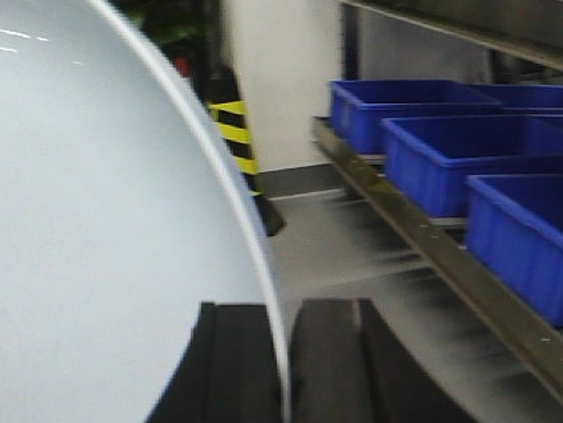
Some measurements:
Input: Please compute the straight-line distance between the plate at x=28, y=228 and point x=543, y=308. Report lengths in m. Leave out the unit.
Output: 1.248
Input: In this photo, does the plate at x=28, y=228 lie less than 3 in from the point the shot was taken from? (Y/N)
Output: N
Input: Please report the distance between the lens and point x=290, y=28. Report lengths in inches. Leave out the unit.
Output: 94.1
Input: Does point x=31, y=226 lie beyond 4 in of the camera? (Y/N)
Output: Y
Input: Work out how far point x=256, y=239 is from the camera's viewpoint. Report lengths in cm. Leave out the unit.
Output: 11.5
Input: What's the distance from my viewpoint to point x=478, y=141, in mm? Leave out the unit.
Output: 1983
